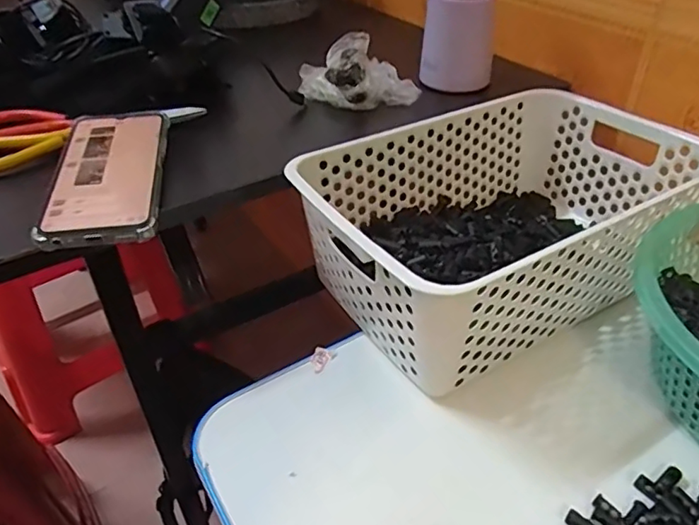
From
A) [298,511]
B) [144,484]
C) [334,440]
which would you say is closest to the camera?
[298,511]

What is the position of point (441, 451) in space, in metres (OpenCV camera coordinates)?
(0.059, 0.121, 0.362)

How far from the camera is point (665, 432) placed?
368mm

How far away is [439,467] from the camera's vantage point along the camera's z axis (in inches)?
13.89

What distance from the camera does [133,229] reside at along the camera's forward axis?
0.372 meters

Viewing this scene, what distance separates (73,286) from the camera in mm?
1348

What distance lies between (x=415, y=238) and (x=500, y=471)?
186mm

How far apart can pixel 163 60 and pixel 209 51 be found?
2.07 inches

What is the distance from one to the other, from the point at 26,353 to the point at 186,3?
3.600ft

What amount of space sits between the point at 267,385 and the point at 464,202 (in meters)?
0.282

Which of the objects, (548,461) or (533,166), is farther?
(533,166)

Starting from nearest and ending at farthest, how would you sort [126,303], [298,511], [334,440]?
[298,511], [334,440], [126,303]

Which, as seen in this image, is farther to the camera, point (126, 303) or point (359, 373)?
point (126, 303)

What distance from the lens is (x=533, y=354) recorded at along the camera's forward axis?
0.421 meters

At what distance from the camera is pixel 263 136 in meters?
0.681

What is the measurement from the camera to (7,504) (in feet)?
2.271

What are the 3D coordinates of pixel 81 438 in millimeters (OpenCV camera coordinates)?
(-522, 342, 1102)

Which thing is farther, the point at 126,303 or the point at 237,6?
the point at 237,6

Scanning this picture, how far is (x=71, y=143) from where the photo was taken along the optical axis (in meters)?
0.453

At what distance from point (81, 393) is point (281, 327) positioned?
0.616 metres

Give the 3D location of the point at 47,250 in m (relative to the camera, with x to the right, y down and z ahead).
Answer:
(-0.197, -0.008, 0.370)

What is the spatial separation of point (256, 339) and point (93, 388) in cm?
58.2

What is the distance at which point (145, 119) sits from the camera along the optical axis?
1.551ft
